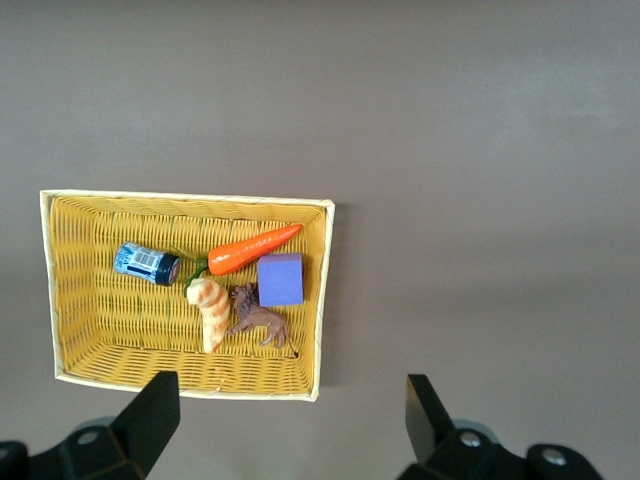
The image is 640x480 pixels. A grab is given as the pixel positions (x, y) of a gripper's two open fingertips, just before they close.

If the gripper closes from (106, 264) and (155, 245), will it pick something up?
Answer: No

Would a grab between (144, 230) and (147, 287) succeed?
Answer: Yes

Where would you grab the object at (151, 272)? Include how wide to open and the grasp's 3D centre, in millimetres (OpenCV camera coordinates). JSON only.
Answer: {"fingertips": [[150, 235], [152, 286]], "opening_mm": 77, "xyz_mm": [-251, 29, 567]}

